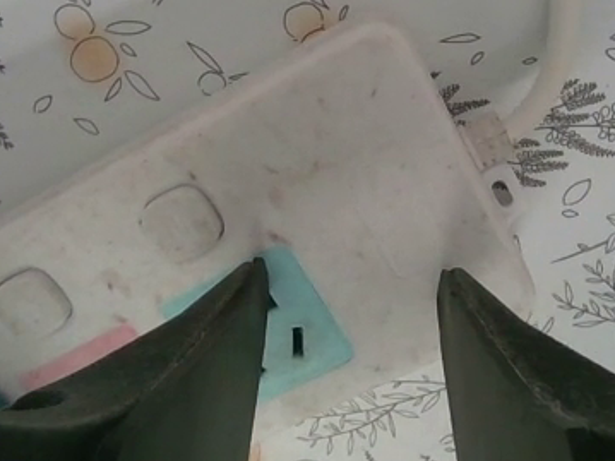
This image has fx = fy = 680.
hand lateral shift for the strip at pixel (321, 165)	left by 7 millimetres
jaw tips to the strip at pixel (321, 165) forward along the gripper's axis	22 millimetres
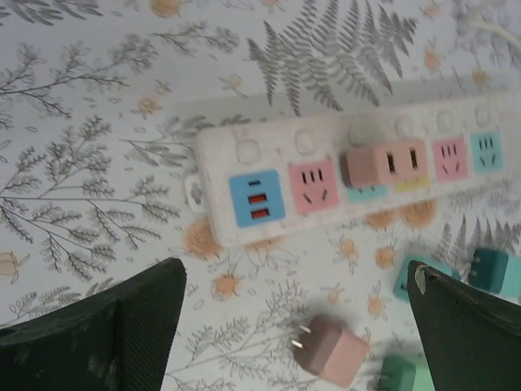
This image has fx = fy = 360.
hand lateral shift for the socket at pixel (368, 167)	right by 46 millimetres
jaw tips to the socket at pixel (368, 167) forward along the gripper's axis	92 millimetres
